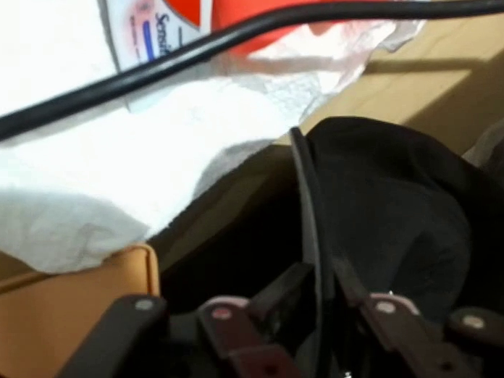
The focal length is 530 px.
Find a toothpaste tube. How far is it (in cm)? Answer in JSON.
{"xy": [160, 3], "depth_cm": 17.6}
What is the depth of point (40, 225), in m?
0.178
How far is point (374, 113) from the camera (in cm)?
28.7
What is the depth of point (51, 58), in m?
0.170
